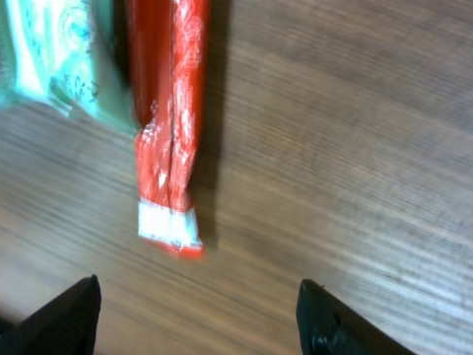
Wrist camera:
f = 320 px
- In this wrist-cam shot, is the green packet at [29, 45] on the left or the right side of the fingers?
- The green packet at [29, 45]? left.
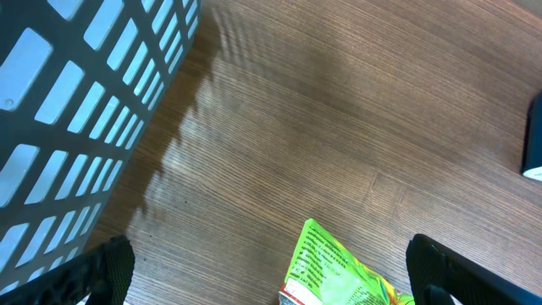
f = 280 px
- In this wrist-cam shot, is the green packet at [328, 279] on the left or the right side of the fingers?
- The green packet at [328, 279]? right.
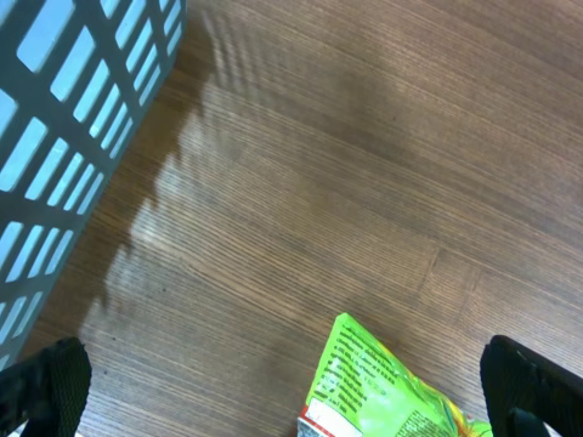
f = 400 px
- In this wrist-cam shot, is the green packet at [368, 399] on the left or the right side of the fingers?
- The green packet at [368, 399]? right.
